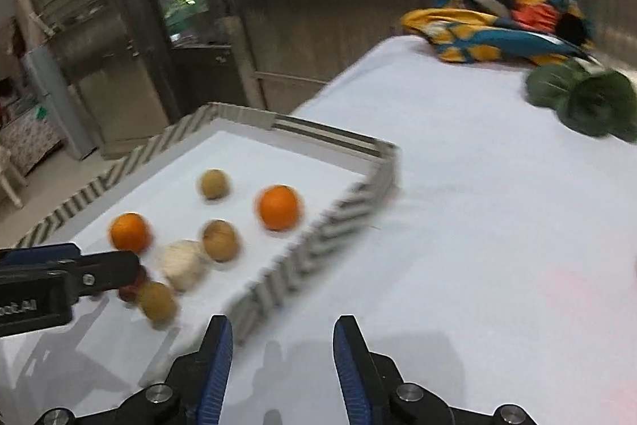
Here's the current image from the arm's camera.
foreground pick, the orange @ (278, 207) vs the patterned cloth @ (502, 7): the orange
the brown round fruit @ (218, 236) span across: 1 inch
estimated width of the orange @ (278, 207): 1 inch
